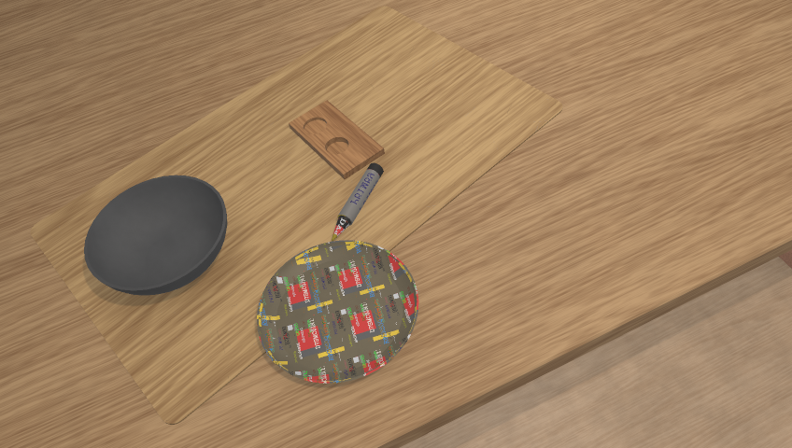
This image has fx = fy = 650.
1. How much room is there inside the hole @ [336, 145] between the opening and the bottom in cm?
0.8 centimeters
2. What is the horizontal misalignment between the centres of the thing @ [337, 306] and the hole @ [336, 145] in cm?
21.7 centimeters
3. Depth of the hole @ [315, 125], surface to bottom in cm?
0.4 centimeters
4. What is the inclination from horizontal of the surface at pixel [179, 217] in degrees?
36 deg
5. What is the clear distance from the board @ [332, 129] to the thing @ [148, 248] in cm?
13.0 centimeters
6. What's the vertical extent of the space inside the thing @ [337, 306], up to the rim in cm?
1.1 centimeters
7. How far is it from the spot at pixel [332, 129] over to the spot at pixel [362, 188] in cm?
11.0 centimeters
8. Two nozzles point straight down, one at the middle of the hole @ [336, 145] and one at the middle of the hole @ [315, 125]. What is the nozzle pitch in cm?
4.6 centimeters
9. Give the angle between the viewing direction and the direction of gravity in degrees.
38 deg
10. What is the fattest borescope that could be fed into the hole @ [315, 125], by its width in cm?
2.9 centimeters
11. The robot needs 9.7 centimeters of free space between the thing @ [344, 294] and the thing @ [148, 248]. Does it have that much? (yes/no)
no
